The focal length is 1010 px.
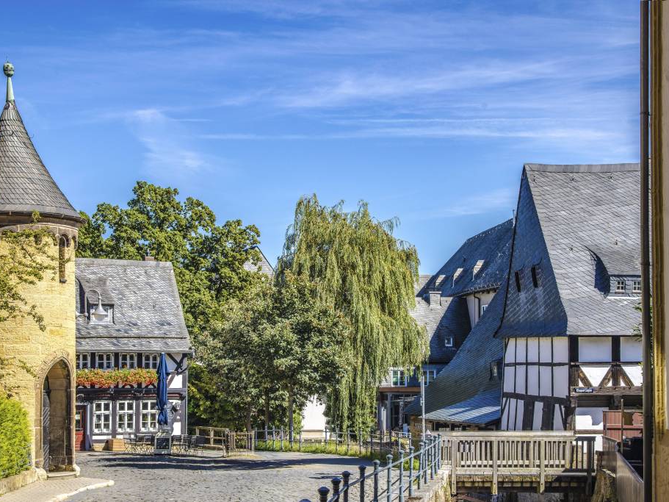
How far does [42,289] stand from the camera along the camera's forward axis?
917 inches

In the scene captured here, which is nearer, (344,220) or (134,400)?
(344,220)

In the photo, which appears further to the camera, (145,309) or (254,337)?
(145,309)

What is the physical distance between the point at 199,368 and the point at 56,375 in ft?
71.8

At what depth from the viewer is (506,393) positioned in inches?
1337

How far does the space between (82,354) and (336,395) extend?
42.5ft

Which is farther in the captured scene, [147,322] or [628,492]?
[147,322]

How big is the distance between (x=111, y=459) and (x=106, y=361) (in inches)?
400

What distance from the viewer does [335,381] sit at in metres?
31.3

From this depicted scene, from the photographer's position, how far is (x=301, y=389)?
1278 inches

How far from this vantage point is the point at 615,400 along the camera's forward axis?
28.6 meters

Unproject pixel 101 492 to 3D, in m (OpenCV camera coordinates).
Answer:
(-4.87, 5.06, 21.00)

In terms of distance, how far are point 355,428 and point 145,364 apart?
11841mm

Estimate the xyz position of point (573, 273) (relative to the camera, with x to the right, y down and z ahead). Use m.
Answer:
(7.39, 0.68, 31.26)

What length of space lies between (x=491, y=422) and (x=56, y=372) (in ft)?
51.9

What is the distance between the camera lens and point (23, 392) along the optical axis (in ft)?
74.6

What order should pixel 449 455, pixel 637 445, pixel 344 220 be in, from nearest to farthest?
pixel 637 445 < pixel 449 455 < pixel 344 220

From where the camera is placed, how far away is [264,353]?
31.4 meters

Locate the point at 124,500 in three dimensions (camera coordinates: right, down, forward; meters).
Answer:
(-4.06, 4.81, 19.40)

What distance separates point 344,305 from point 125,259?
63.2ft

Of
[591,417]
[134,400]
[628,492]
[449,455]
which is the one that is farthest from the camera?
[134,400]

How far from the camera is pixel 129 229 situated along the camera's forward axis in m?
50.9

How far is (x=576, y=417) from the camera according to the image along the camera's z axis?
94.2 ft
